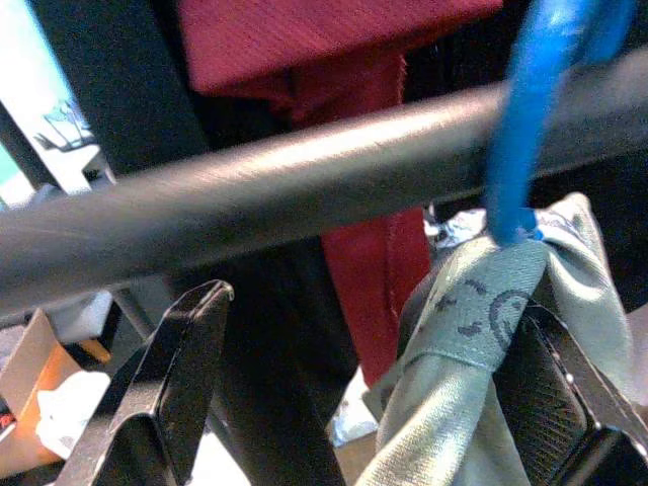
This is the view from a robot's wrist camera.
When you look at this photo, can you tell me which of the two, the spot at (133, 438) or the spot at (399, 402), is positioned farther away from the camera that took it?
the spot at (399, 402)
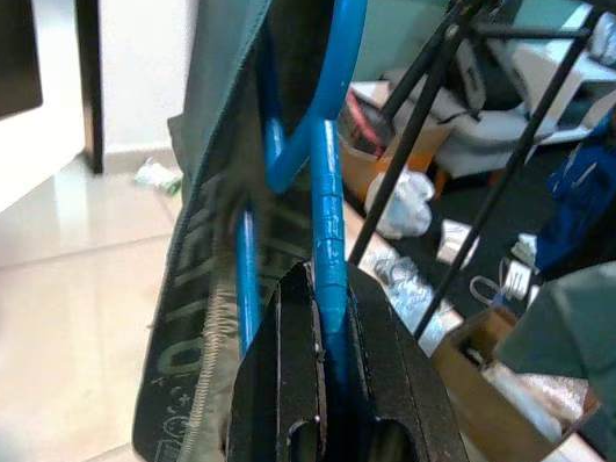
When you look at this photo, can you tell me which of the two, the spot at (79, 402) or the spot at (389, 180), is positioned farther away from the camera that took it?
the spot at (79, 402)
